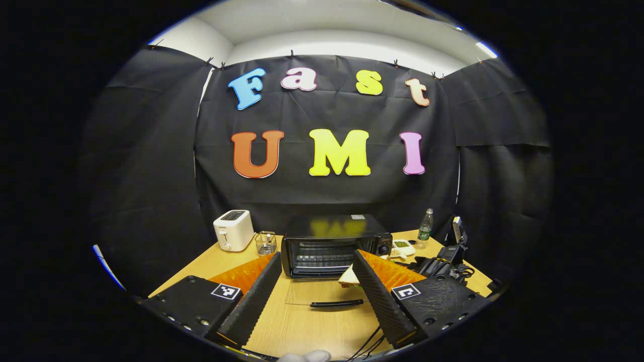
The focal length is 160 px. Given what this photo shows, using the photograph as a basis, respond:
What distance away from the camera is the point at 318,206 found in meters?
0.857

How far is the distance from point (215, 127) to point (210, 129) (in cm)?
4.2

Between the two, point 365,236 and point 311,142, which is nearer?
point 365,236

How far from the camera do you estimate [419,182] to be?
0.873 m

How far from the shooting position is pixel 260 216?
0.849 meters

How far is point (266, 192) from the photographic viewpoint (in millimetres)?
854

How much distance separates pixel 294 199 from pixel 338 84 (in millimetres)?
882

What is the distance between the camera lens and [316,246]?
635 mm

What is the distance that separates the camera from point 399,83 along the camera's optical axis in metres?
0.834

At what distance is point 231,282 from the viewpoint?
0.247 feet

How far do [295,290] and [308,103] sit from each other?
3.449ft

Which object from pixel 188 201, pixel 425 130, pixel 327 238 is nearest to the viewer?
pixel 327 238

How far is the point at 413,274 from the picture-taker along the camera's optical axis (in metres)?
0.084

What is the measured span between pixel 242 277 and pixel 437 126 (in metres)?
1.279

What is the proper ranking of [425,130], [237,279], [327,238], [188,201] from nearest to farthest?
[237,279] → [327,238] → [188,201] → [425,130]

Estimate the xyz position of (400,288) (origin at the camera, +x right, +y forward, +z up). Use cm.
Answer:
(4.6, 6.5, -6.8)

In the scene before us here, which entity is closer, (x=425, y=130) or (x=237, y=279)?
(x=237, y=279)

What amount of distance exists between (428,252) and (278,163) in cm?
93.4

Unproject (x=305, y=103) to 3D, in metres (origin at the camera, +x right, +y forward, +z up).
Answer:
(-0.092, 0.857, 0.559)

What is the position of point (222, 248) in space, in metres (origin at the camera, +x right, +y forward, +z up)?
(-0.439, 0.572, -0.326)

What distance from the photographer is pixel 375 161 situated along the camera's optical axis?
2.902ft

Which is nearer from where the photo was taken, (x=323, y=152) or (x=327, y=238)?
(x=327, y=238)

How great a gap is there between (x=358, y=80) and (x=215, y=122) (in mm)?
1002
